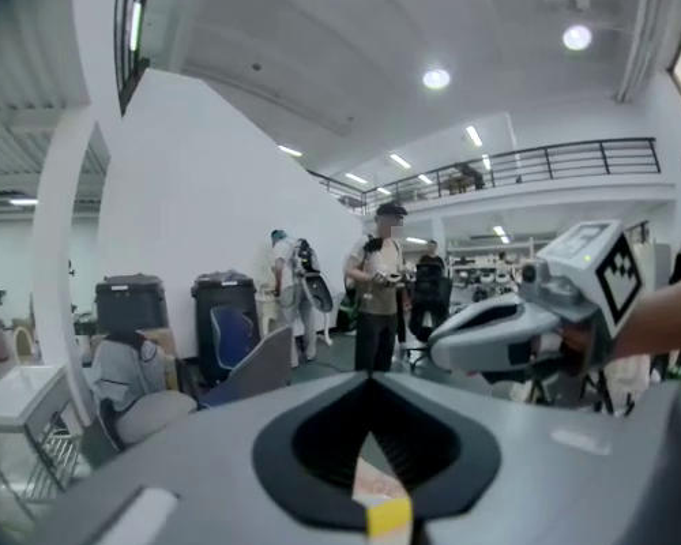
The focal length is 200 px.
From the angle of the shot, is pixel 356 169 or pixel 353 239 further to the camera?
pixel 356 169

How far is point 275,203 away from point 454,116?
591.6cm

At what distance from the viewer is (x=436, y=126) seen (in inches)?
207.12

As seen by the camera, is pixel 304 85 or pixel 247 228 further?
pixel 304 85

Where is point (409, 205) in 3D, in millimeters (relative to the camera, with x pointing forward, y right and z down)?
(5205, 1839, -1845)

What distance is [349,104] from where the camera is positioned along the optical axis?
5.021m

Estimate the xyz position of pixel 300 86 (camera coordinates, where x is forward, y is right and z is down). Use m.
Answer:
(4.418, -1.211, -4.995)

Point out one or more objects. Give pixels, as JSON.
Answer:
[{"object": "cob", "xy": [388, 515]}]

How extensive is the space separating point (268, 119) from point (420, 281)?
6.828m

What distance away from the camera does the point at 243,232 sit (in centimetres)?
253.0

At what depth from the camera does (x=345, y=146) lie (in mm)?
6936

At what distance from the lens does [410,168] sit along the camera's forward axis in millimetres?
8013

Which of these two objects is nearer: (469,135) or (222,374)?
(222,374)

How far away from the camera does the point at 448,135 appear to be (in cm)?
566.3

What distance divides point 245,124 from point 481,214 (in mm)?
5041

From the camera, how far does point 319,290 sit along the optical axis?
2232mm

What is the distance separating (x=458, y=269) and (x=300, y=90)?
6.338 m

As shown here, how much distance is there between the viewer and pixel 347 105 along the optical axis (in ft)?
16.681
